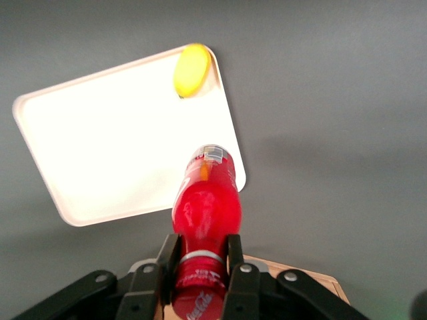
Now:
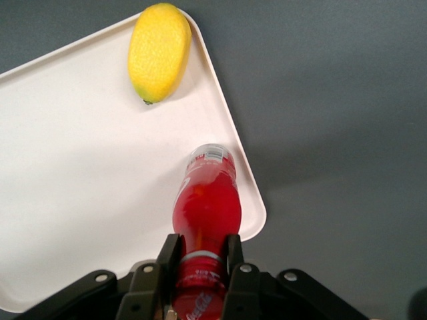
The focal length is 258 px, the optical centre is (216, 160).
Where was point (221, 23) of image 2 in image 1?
[230, 56]
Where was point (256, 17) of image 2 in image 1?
[251, 55]
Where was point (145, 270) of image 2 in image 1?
on the gripper
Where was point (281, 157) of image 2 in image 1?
[260, 142]
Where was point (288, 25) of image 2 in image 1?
[270, 61]
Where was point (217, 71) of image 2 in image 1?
[224, 84]
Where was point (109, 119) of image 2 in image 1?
[156, 105]
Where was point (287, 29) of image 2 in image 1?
[269, 64]
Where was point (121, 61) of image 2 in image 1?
[169, 71]
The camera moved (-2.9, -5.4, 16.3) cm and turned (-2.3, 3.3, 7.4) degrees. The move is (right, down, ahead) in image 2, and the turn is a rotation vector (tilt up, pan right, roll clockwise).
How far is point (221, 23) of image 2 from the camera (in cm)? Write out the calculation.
Match in image 1: (230, 56)
Lens distortion: small
With the camera's turn undone = (230, 56) rotated by (2.3, -3.3, -7.4) degrees = (201, 44)
Disparity in y = 44 − 23 = 21 px
Pixels from centre = 44 − 160 = -116 px
Depth = (focal length × move down − pixels from centre × move ahead) / disparity = (258 × (-5.4) − (-116) × 16.3) / 21 = (-1393.2 − (-1890.8)) / 21 = 497.6 / 21 = 23.7 cm
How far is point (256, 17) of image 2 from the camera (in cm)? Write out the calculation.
Match in image 1: (251, 55)
Lens distortion: small
With the camera's turn undone = (251, 55) rotated by (2.3, -3.3, -7.4) degrees = (222, 41)
Disparity in x = 222 − 256 = -34 px
Pixels from centre = 222 − 216 = 6 px
Depth = (focal length × move right − pixels from centre × move ahead) / disparity = (258 × (-2.9) − 6 × 16.3) / (-34) = (-748.2 − 97.8) / (-34) = -846 / (-34) = 24.9 cm
